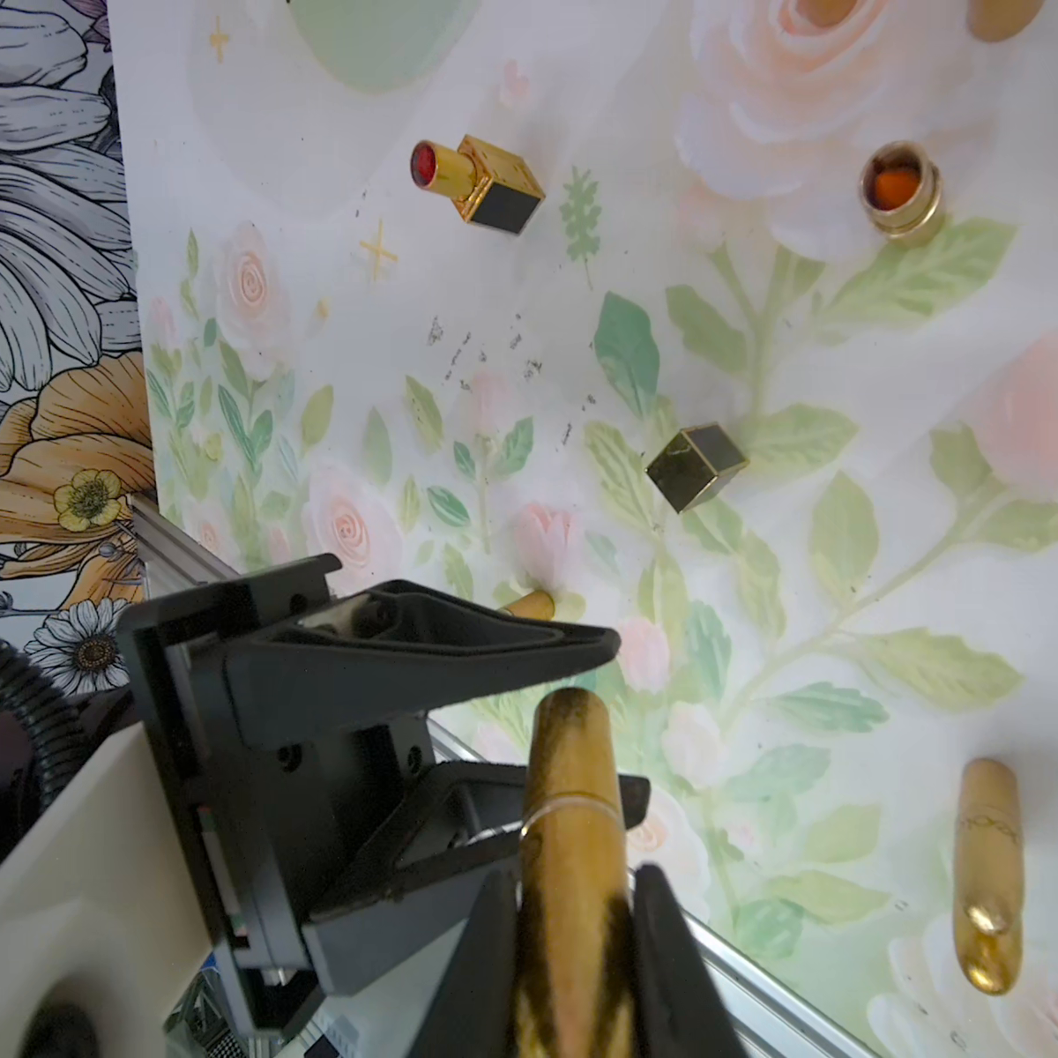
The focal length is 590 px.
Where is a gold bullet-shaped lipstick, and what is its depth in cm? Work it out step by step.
Pixel: (479, 174)
Edges: (411, 155), (536, 206)
Span in pixels = sqrt((536 - 411)^2 + (206 - 155)^2) = 135 px
Real span ≈ 5.8 cm
Distance = focal length * real span / span in pixels = 590 * 5.8 / 135 = 25.3 cm
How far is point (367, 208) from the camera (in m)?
0.344
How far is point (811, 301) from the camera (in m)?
0.227
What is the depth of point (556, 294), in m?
0.288
